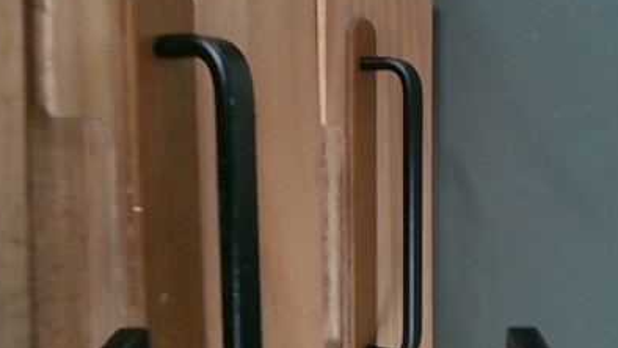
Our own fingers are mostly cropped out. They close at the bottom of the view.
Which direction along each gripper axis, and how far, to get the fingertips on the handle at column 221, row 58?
Left by 1.3 inches / up by 2.8 inches / forward by 1.7 inches
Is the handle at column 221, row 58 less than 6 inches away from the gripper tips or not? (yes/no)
Yes
